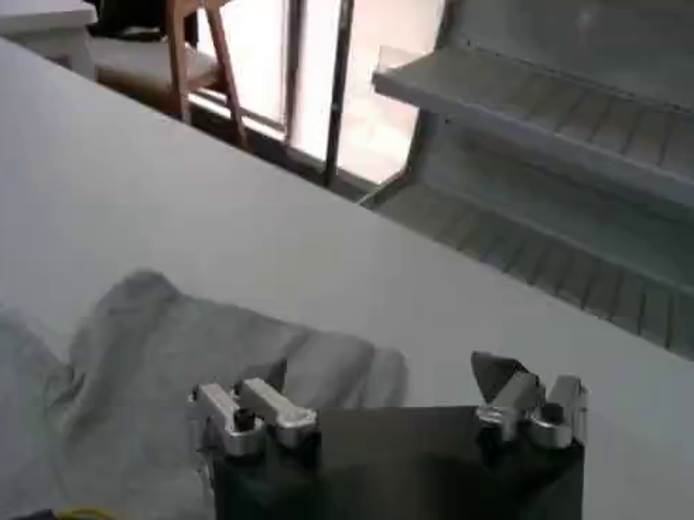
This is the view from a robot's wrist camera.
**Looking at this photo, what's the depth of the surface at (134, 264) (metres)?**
0.319

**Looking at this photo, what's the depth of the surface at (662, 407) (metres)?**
0.270

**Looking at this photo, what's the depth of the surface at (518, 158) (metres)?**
1.185

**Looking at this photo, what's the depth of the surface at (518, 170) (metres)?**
1.200

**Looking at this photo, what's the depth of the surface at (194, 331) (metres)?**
0.279

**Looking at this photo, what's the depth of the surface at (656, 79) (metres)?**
0.963

